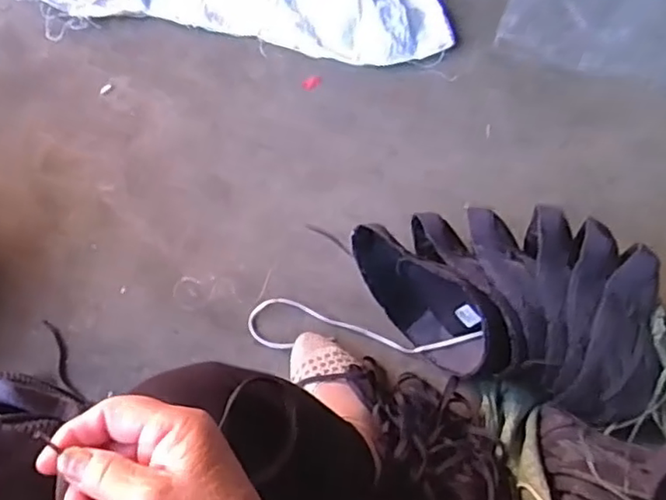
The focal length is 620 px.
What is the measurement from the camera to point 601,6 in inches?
45.06

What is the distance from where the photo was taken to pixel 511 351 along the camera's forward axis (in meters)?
0.734

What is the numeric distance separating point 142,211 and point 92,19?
0.367 meters

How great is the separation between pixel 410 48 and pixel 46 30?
0.603 metres

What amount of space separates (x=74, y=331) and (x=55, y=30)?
20.57 inches

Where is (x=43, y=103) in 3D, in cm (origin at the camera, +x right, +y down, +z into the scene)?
(-45.9, -23.1, 94.6)

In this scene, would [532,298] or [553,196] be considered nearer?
[532,298]

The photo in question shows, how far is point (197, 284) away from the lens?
82.8cm

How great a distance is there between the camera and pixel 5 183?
87.5 cm

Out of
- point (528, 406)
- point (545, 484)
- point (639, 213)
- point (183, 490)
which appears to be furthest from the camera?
point (639, 213)

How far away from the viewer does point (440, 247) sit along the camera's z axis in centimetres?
78.5

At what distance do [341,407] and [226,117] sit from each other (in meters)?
0.480

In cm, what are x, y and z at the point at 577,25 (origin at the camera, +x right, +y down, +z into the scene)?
(41.0, -37.9, 111.8)

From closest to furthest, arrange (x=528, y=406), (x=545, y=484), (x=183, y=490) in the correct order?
(x=183, y=490) → (x=545, y=484) → (x=528, y=406)

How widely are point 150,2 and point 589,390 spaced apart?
0.889 m

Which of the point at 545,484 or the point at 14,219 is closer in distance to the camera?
the point at 545,484

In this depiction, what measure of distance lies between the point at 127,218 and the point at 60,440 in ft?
2.024

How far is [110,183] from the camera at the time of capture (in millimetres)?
890

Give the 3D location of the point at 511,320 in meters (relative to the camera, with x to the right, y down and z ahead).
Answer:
(0.199, 0.082, 0.719)

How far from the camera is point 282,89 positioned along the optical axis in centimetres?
99.0

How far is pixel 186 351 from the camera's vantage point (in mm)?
784

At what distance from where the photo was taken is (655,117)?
107.5 centimetres
